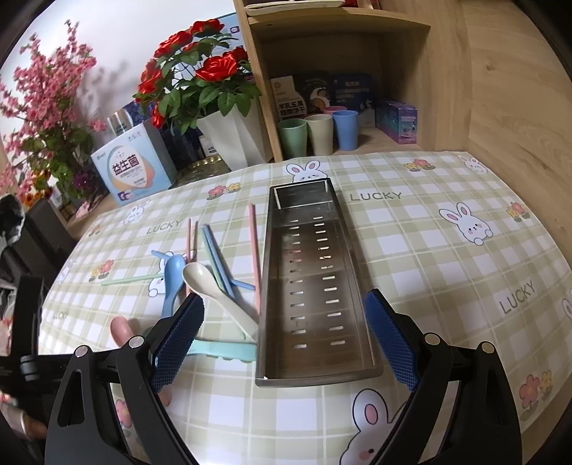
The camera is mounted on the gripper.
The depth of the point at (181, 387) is 6.9 inches.
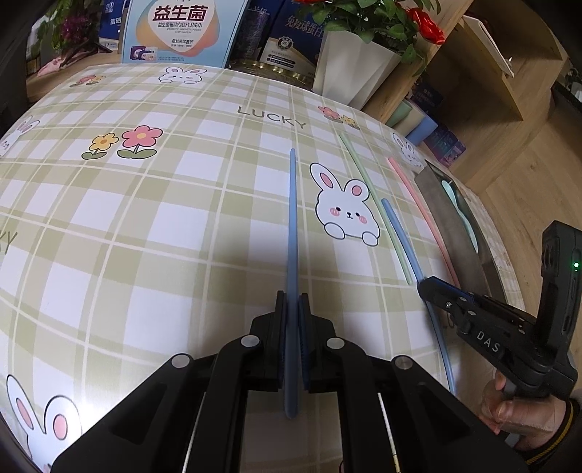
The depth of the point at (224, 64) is 14.1 inches.
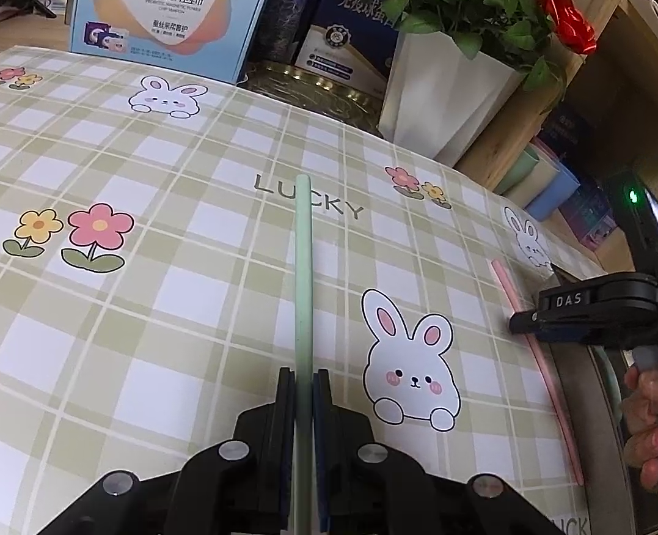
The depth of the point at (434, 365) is 9.0 inches.
